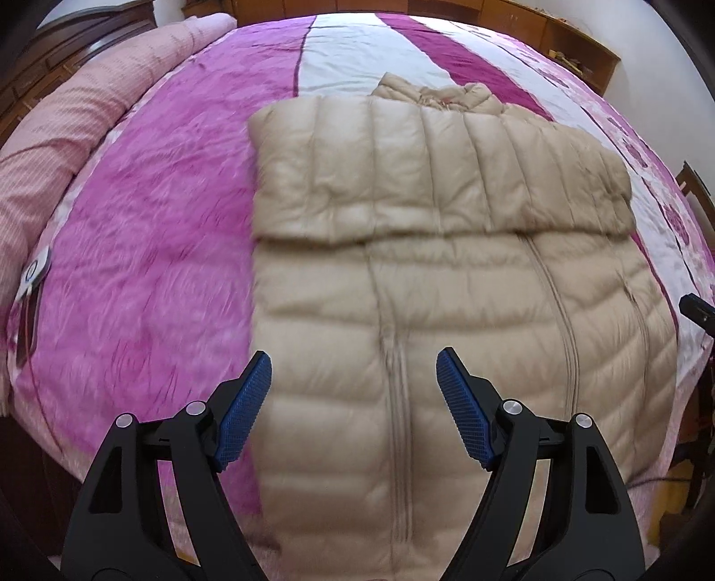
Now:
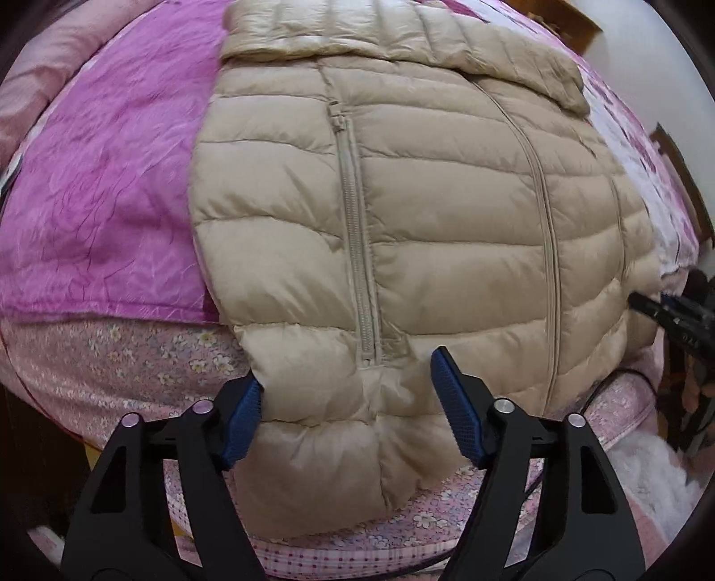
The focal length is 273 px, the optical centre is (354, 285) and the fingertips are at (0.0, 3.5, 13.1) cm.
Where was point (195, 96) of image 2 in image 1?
[232, 274]
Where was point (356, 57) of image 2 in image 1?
[407, 240]
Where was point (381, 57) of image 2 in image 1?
[435, 234]
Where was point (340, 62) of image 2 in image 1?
[390, 252]
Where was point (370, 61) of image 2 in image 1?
[422, 243]
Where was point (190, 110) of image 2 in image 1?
[230, 302]
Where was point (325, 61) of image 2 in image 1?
[374, 251]
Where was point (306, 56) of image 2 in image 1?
[352, 242]
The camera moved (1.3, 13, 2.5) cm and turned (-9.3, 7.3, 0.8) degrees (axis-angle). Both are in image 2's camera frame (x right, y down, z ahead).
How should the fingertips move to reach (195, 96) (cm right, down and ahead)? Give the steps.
Same point in image 1: (232, 274)
Lens distortion: too large to triangulate
Depth by eye ≈ 15.1 cm
Right of the camera ≈ -12.7 cm
Down from the camera ≈ -15.2 cm
Offset = (right, down, depth) − fingertips = (-12.7, -15.2, 15.1) − (0.0, 3.5, 13.1) = (-12.7, -18.7, 2.0) cm
Between the fingers? no
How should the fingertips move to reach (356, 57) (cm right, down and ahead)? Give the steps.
Same point in image 1: (407, 240)
Lens distortion: too large to triangulate
Depth by eye ≈ 15.2 cm
Right of the camera ≈ 0.2 cm
Down from the camera ≈ -17.2 cm
Offset = (right, down, depth) − fingertips = (0.2, -17.2, 15.2) − (0.0, 3.5, 13.1) = (0.2, -20.7, 2.1) cm
Between the fingers? no
